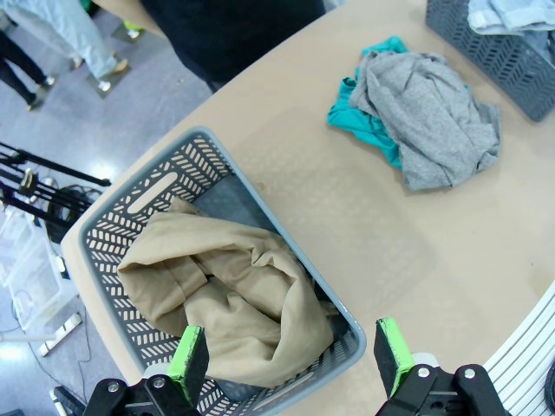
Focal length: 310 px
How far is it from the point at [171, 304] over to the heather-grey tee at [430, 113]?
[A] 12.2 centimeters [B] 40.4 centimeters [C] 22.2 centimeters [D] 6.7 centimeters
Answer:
B
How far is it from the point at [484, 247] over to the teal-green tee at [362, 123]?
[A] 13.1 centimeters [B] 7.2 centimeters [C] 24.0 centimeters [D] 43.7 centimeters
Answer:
C
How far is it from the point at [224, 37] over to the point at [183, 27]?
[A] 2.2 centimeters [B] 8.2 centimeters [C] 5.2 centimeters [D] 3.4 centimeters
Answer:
B
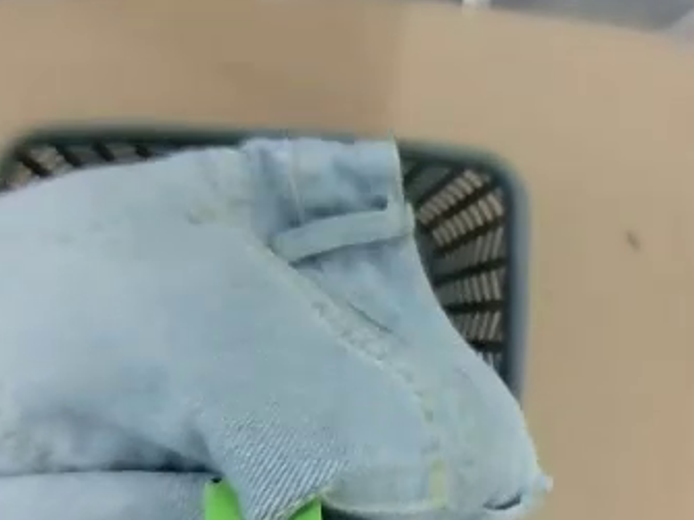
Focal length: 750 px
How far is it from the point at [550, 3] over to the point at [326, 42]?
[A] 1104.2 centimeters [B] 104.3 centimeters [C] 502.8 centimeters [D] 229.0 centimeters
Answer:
B
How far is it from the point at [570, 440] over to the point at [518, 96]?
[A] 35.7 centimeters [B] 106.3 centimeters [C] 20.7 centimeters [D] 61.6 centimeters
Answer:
C
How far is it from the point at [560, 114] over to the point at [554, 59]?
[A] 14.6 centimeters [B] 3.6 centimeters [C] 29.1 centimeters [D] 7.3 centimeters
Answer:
B
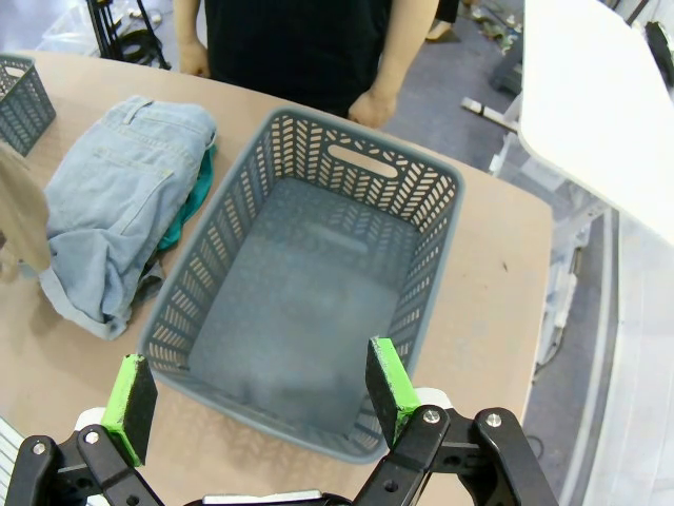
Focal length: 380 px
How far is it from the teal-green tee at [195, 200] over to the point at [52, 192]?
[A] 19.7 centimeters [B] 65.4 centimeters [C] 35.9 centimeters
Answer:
A
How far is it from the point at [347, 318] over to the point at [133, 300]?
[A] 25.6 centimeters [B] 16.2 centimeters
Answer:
A
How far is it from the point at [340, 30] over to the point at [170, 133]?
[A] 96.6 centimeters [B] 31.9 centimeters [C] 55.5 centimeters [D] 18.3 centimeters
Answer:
B
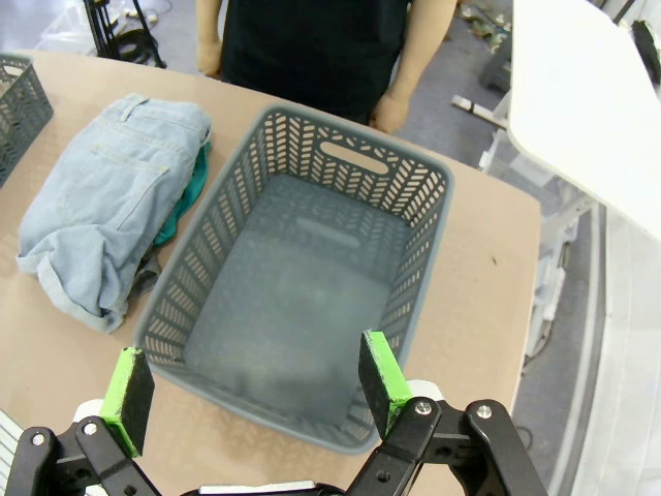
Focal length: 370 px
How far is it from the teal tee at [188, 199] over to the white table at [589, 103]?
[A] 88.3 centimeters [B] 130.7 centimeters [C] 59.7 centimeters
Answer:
A
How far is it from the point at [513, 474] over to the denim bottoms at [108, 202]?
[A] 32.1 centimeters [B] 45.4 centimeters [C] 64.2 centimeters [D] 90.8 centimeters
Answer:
B
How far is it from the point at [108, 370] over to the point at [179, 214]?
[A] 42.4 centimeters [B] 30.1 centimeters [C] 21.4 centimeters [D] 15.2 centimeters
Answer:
C
